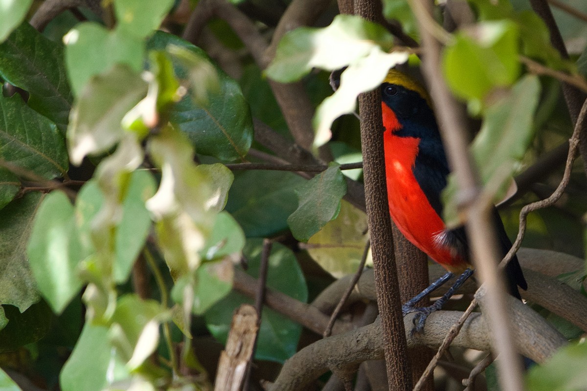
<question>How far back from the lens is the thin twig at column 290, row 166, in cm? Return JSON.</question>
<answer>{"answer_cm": 48.0}</answer>
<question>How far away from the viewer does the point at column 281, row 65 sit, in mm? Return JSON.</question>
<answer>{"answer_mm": 330}</answer>
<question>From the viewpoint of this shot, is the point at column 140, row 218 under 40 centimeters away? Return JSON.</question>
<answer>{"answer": true}</answer>
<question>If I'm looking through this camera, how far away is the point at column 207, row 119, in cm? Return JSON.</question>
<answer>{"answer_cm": 46.4}</answer>
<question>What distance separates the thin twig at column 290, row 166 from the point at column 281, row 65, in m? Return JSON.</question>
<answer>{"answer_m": 0.153}</answer>
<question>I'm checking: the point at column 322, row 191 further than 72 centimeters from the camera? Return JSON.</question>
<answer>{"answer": false}</answer>
